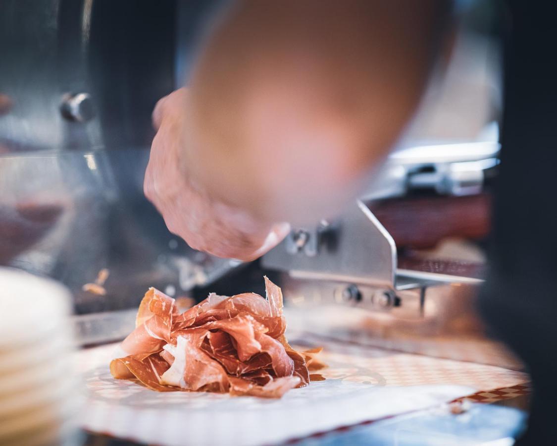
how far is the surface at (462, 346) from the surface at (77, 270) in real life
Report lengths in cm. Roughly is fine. The Euclidean distance from the surface at (77, 270) to the surface at (462, 346) measures 35 centimeters.
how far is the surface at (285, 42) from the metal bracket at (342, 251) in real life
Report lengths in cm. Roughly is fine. The Euclidean distance from the metal bracket at (342, 251) to the surface at (285, 42) measures 37 centimeters.
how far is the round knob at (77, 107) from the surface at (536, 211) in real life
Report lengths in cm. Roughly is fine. The Euclidean distance from the surface at (536, 211) to the round knob at (77, 107) measures 42 centimeters.
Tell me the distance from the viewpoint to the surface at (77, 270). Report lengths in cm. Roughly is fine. The range from the camera to the surface at (77, 270) is 89 centimeters.
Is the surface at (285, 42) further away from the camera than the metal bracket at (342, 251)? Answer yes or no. No
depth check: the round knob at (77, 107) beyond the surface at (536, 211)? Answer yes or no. Yes
